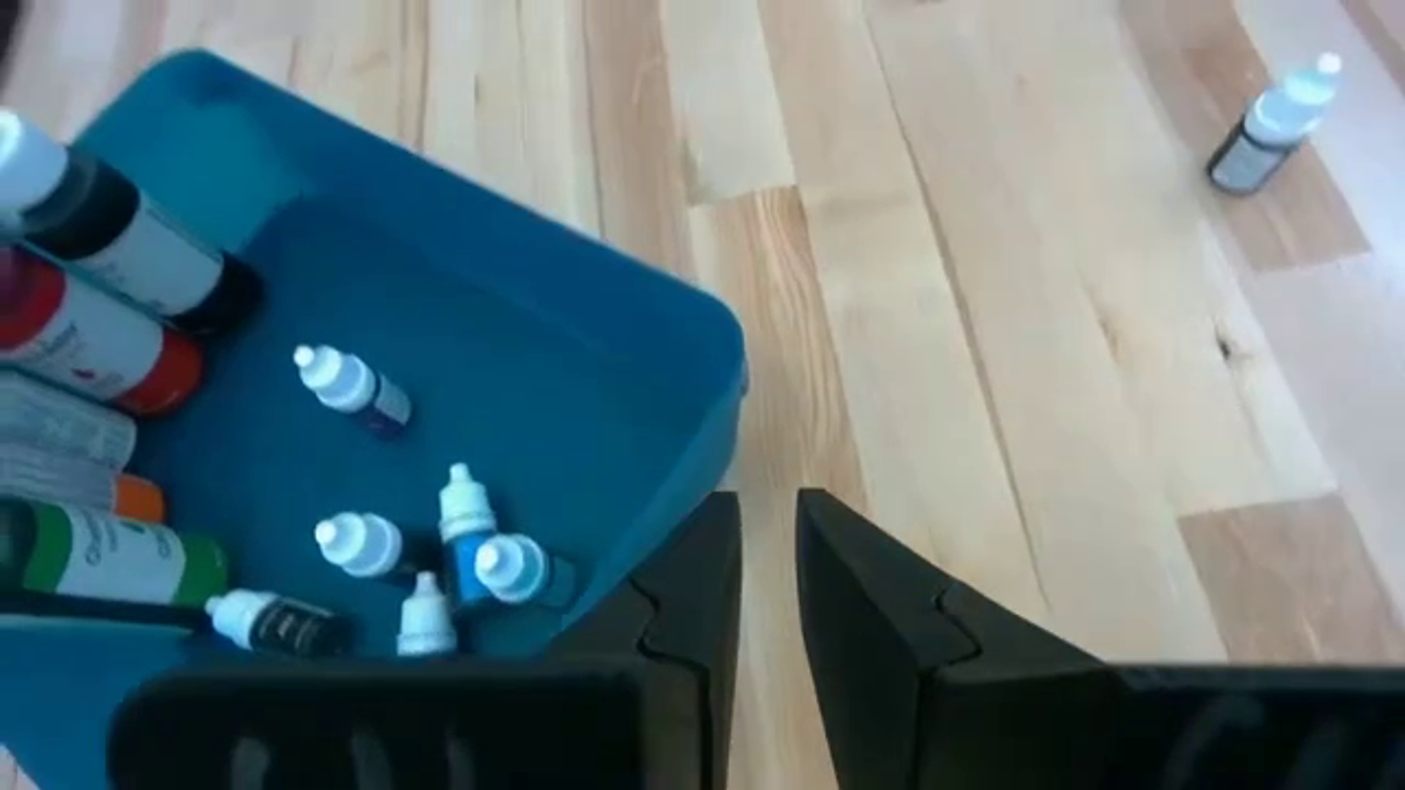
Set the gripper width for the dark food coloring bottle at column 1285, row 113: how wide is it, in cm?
1.9 cm

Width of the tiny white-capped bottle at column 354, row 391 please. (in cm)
1.8 cm

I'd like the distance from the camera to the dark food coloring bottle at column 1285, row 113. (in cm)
21.5 cm

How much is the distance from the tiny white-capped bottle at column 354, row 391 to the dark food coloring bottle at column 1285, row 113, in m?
0.303 m

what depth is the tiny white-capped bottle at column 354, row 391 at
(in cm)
22.9 cm

